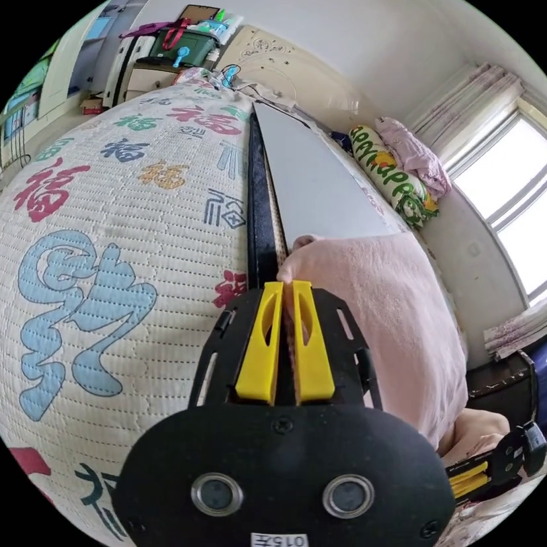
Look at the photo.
Q1. please estimate depth for the spot at (333, 137)
(A) 18.6 cm (B) 77.7 cm (C) 38.0 cm (D) 158.9 cm
A1. (D) 158.9 cm

Q2. The spot at (322, 134): more than 320 cm from the lens or not?
(A) Yes (B) No
A2. (B) No

Q3. Say how much deeper the spot at (159, 230) sits than the spot at (190, 358).
(A) 0.8 cm (B) 1.6 cm (C) 2.9 cm (D) 5.4 cm
A3. (D) 5.4 cm

Q4. Give me the depth of the spot at (173, 382).
(A) 50.6 cm (B) 6.7 cm (C) 13.2 cm (D) 25.8 cm
A4. (C) 13.2 cm

Q5. what depth is the spot at (204, 275) at
(A) 43.1 cm (B) 19.8 cm (C) 9.1 cm (D) 4.2 cm
A5. (B) 19.8 cm

Q6. the camera and the spot at (225, 190) less than 10 cm apart?
(A) Yes (B) No
A6. (B) No

